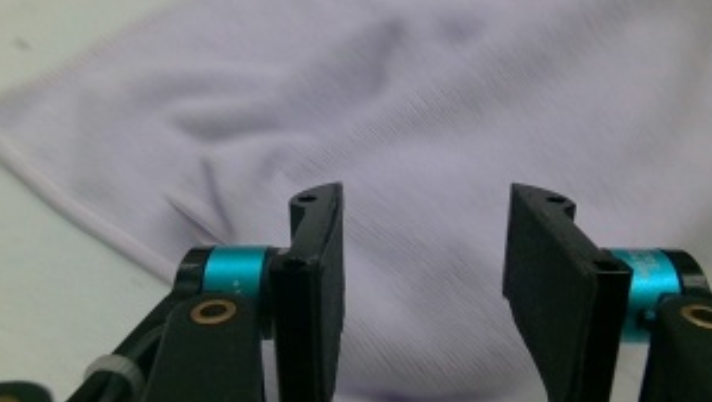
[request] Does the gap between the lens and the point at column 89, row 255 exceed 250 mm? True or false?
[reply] False
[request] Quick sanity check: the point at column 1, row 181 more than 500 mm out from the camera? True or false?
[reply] False
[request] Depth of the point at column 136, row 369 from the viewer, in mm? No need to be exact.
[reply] 68 mm
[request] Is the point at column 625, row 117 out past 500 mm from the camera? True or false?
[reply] False
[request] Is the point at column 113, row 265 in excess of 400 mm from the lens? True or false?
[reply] False
